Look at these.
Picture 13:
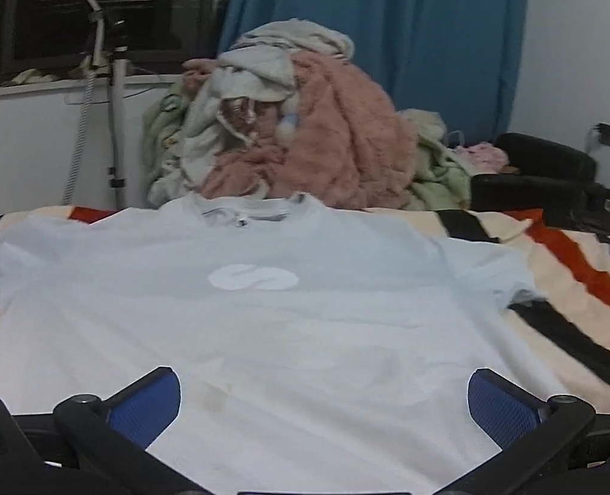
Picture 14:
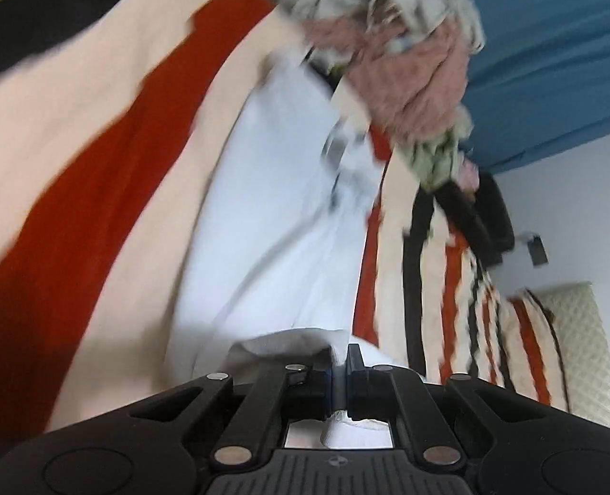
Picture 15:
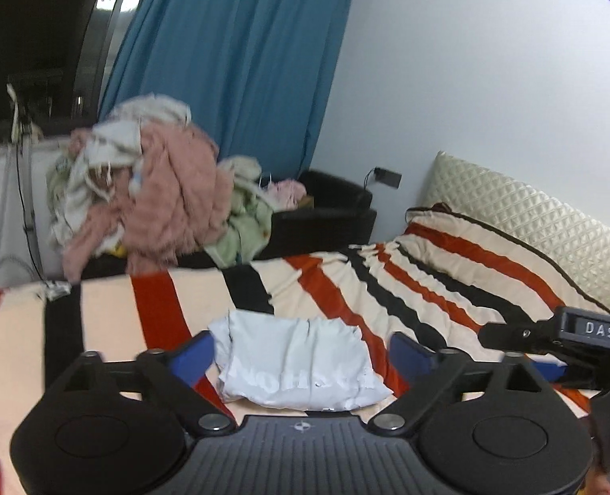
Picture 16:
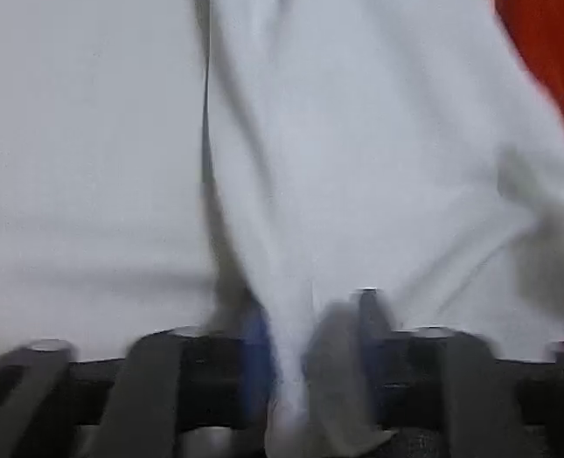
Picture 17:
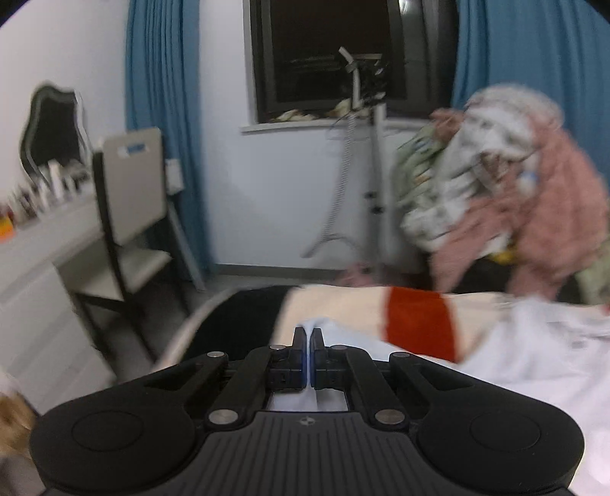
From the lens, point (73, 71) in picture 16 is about 0.19 m away.
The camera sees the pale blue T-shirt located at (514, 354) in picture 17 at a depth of 0.20 m.
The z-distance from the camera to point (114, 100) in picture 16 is 0.19 m.
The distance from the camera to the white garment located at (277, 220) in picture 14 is 0.39 m.
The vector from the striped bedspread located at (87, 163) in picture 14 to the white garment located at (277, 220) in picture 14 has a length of 0.21 m.
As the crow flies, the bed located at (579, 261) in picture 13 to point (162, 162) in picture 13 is 1.25 m.
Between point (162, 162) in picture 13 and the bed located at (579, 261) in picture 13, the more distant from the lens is point (162, 162) in picture 13.
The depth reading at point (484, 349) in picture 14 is 0.97 m.
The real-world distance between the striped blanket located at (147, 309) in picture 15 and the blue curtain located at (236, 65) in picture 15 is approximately 1.54 m.
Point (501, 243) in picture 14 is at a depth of 1.78 m.
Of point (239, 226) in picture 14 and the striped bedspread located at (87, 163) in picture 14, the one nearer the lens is the striped bedspread located at (87, 163) in picture 14.
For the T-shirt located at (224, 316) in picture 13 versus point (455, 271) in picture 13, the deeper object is point (455, 271) in picture 13.
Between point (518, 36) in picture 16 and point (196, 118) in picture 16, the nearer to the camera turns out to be point (196, 118) in picture 16.
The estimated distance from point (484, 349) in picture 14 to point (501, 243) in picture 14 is 1.03 m.
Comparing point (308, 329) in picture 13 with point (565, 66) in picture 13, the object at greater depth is point (565, 66) in picture 13.
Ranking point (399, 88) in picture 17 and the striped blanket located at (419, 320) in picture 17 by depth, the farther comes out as point (399, 88) in picture 17.
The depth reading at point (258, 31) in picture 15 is 1.45 m.
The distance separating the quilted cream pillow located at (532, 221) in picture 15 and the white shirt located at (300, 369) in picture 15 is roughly 1.20 m.
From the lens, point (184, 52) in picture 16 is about 0.20 m away.
